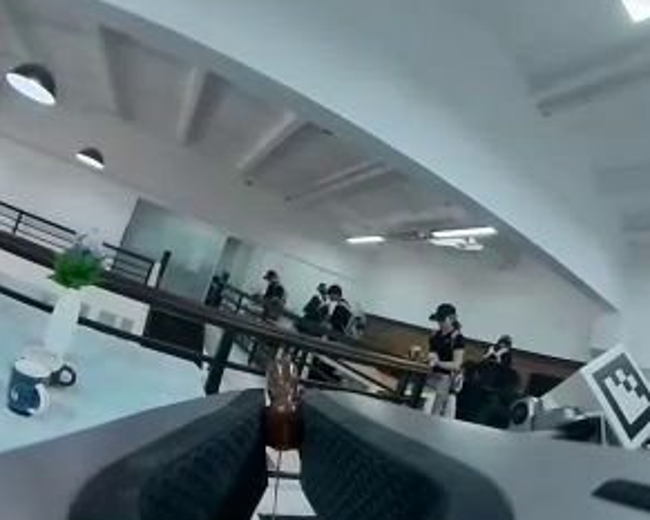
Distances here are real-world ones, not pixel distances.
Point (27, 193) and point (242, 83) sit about 5.64 m from each other.
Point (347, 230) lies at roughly 6.39 m from the camera.
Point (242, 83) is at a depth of 1.62 m.
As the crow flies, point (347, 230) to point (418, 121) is 4.37 m.
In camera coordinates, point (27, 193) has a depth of 4.57 m.
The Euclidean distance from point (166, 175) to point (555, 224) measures 5.82 m.
